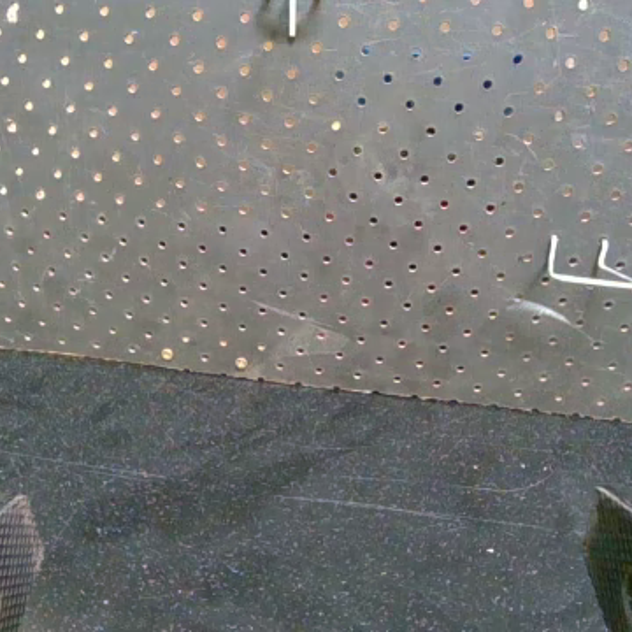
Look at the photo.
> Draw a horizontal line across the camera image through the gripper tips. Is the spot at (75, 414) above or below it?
above
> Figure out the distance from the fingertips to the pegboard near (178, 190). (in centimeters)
27.8 centimeters
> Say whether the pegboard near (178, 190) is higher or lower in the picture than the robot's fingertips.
higher
